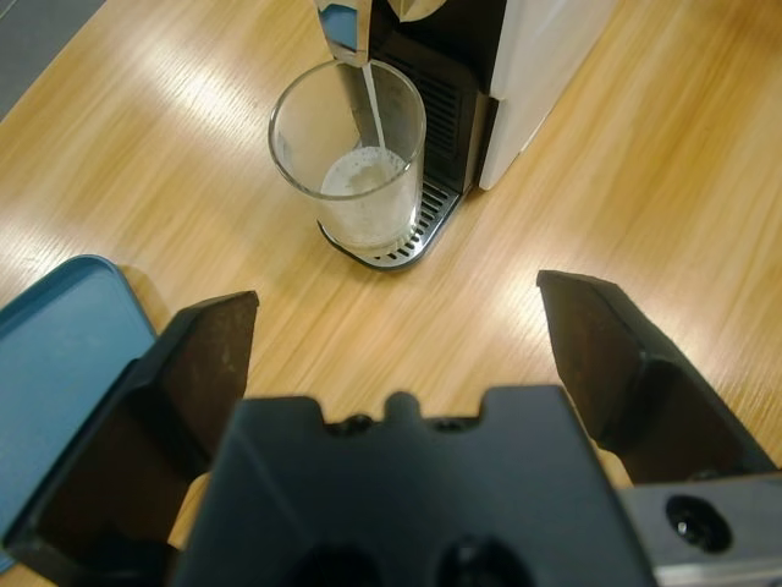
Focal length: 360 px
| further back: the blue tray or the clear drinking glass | the blue tray |
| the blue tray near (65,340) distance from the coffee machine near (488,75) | 33.7 cm |
